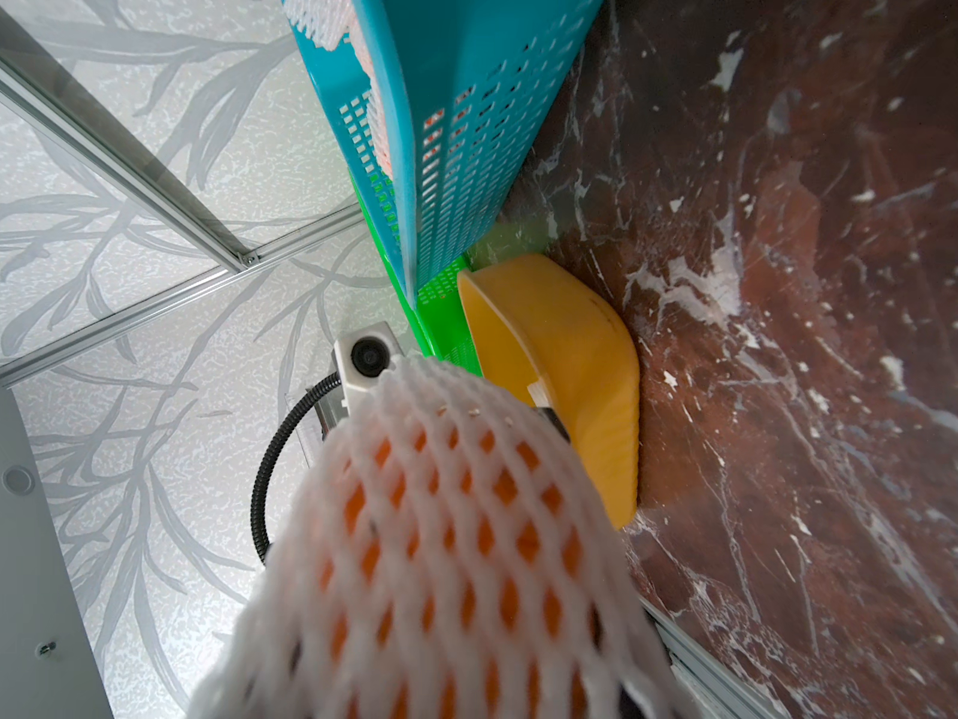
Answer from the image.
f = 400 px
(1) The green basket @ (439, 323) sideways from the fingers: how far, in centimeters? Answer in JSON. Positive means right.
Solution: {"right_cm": -1.0}
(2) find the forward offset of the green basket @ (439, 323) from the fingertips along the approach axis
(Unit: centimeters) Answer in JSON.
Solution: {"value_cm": 41.8}
